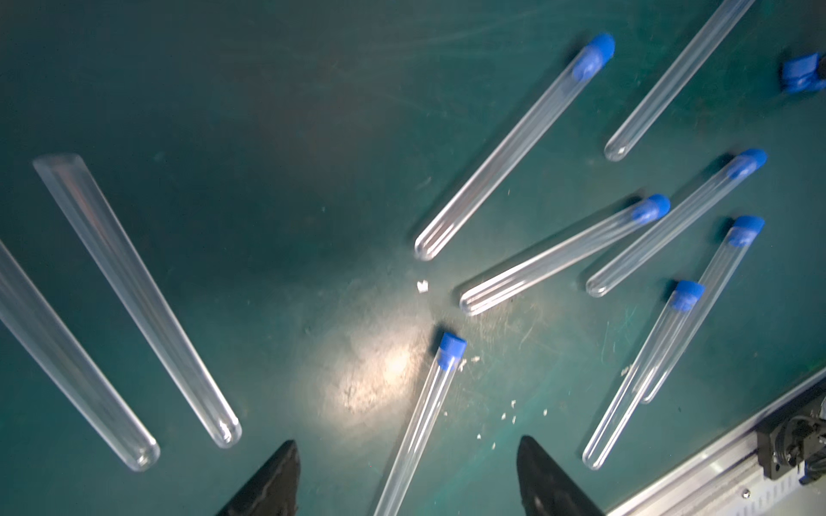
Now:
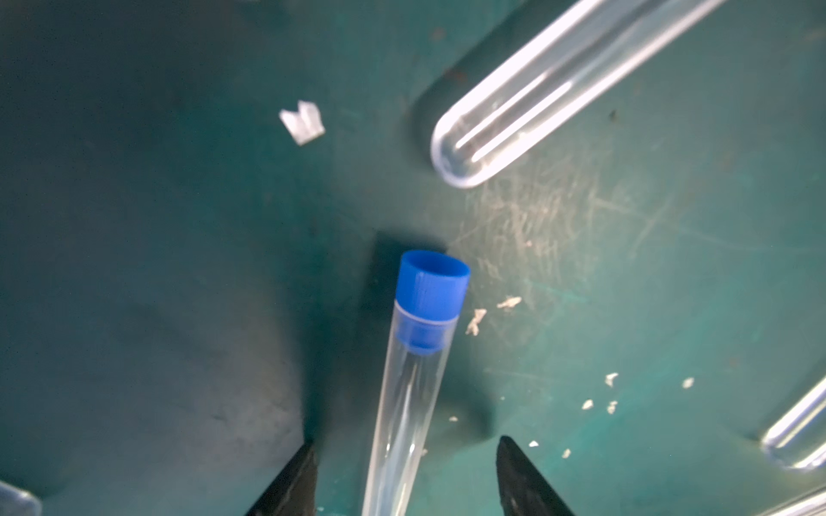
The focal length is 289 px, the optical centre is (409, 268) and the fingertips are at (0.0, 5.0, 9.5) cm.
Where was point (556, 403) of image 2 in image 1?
[490, 415]
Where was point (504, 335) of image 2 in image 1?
[472, 373]
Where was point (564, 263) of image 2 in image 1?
[496, 347]
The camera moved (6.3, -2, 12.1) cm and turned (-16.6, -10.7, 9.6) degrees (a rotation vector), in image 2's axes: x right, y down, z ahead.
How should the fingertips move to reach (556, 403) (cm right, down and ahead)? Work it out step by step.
Match in image 1: (490, 415)
Lens distortion: small, but non-square pixels can throw off triangulation
Depth ~ 10.2 cm
Right of the camera ~ 5.2 cm
Down from the camera ~ 4.5 cm
From the fingertips = (right, down, depth) - fingertips = (5.2, 4.5, 10.2) - (0.0, 5.0, 9.5) = (5.2, -0.5, 0.7) cm
Between the fingers? no
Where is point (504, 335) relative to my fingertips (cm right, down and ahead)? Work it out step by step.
Match in image 1: (472, 373)
Lens distortion: small, but non-square pixels can throw off triangulation
Depth ~ 8.6 cm
Right of the camera = (x - centre x) * depth / focal length = (504 - 409) * 8.6 / 289 = 2.8 cm
Down from the camera = (y - centre y) * depth / focal length = (335 - 268) * 8.6 / 289 = 2.0 cm
From the fingertips = (right, down, depth) - fingertips = (2.8, 2.0, 8.6) - (0.0, 5.0, 9.5) = (2.8, -3.0, -0.9) cm
Between the fingers? no
